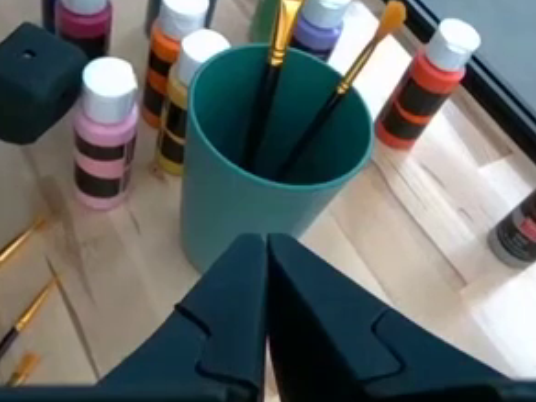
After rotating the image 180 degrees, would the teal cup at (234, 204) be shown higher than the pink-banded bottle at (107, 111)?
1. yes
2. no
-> 1.
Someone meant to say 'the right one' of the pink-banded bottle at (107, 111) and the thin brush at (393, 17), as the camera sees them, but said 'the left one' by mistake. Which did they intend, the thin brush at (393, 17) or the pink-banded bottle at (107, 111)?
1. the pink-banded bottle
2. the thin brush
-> 2.
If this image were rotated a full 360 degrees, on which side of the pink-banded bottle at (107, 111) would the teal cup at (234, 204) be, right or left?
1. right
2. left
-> 1.
